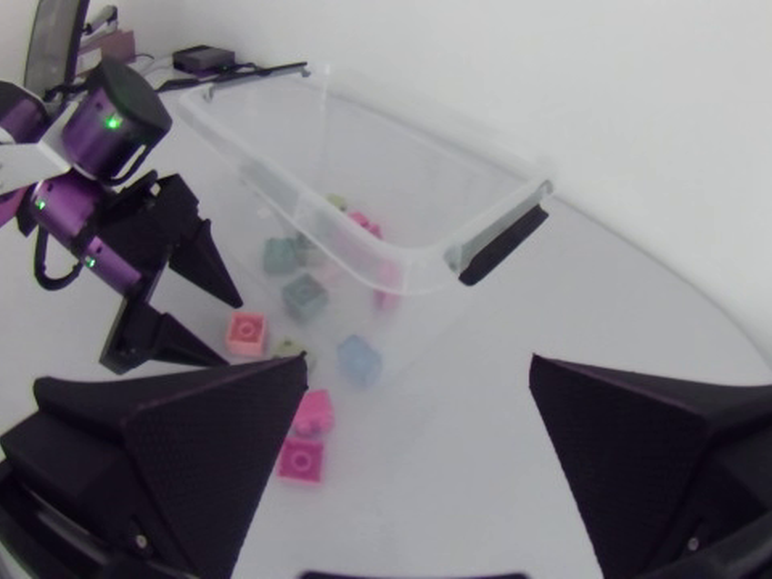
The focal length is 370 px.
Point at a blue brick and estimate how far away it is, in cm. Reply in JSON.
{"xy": [361, 362], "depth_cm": 27.7}
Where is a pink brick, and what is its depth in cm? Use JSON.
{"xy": [246, 332], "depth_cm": 28.4}
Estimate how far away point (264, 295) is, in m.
0.333
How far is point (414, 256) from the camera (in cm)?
15.0
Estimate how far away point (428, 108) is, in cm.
30.6
